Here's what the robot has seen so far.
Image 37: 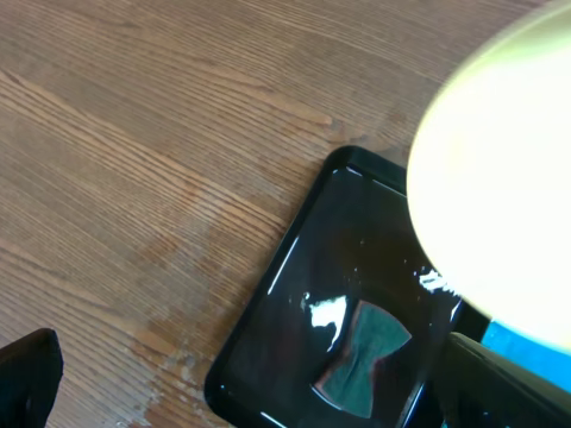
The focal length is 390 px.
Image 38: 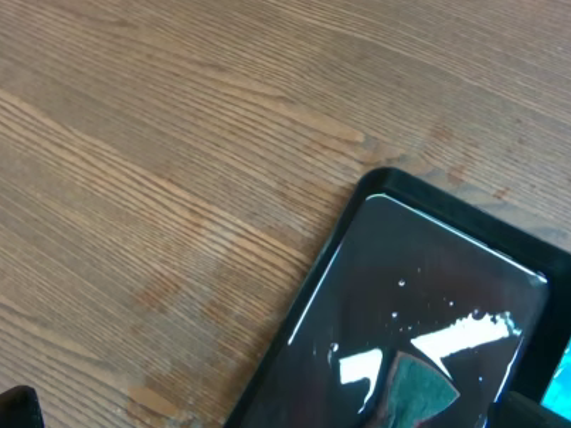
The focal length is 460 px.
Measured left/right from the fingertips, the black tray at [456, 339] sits 154 millimeters to the right.
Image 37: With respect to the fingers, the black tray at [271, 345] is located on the right.
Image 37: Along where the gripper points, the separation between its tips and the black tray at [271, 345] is 205 millimeters.
